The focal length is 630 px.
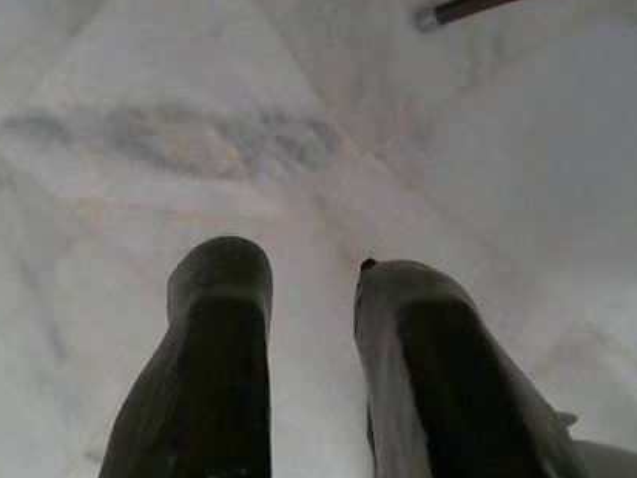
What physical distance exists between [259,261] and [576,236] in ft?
2.097

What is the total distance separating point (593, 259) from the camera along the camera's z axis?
0.679 m

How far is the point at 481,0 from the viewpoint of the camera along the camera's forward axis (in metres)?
0.624

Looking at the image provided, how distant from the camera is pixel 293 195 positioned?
68.7cm

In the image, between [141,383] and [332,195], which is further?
[332,195]

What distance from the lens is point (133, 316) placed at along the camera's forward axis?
685mm

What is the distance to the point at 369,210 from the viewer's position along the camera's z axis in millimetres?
685

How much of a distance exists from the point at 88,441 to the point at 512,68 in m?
0.613

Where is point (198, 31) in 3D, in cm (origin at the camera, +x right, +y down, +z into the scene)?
(-13.8, -23.8, 70.6)

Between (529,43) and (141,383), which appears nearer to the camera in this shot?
(141,383)

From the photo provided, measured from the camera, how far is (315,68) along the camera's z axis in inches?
27.48

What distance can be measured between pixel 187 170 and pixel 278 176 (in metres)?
0.102

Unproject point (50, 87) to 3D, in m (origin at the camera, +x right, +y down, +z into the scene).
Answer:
(-0.314, -0.178, 0.706)

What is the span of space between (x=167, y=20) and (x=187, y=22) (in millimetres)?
24

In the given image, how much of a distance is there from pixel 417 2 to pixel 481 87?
0.391 feet

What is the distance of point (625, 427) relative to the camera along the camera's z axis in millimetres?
671

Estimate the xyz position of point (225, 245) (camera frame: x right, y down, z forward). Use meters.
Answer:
(-0.015, 0.001, 0.103)

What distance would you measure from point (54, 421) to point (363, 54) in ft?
1.731

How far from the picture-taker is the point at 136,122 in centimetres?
69.9

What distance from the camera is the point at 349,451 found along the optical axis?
671 mm
